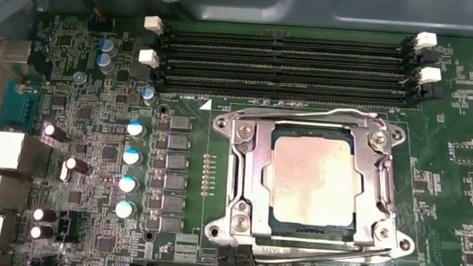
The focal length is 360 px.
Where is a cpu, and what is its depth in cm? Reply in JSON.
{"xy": [312, 178], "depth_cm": 17.5}
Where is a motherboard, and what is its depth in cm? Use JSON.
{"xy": [78, 199], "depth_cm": 18.1}
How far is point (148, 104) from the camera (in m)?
0.20
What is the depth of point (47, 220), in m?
0.17
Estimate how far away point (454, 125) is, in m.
0.19
